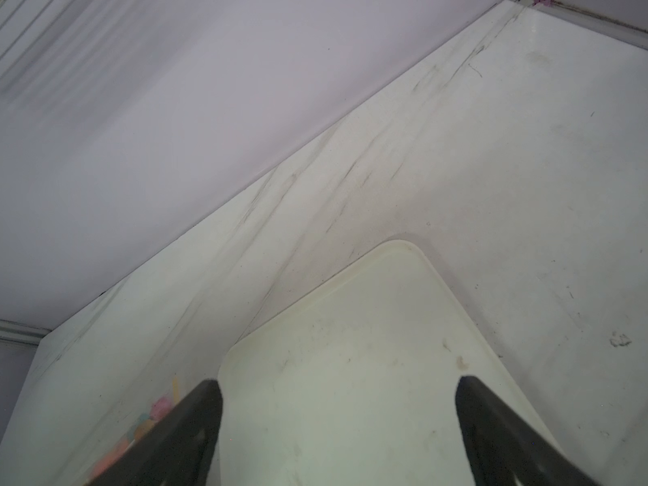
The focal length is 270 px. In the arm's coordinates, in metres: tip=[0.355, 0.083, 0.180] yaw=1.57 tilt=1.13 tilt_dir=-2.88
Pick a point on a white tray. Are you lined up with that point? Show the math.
White tray: pixel (338, 380)
Spot straight below the gripper: (437, 417)
Gap right in the picture: about -0.086 m
Gap up in the picture: about 0.030 m
Picture right, in the arm's axes = (cos(yaw), sin(yaw)) = (cos(1.57), sin(1.57)) = (0.001, 1.000)
Picture up, in the arm's axes = (-sin(yaw), cos(yaw)) = (-1.000, 0.001)
Move = gap right * picture right + gap up * picture up = -0.086 * (0.001, 1.000) + 0.030 * (-1.000, 0.001) = (-0.030, -0.086) m
Goal = tip + move = (0.355, 0.083) + (-0.030, -0.086) = (0.325, -0.003) m
Distance to move = sqrt((-0.030)^2 + (-0.086)^2) = 0.091 m
Lined up (within 0.02 m)? 0.091 >= 0.02, so no
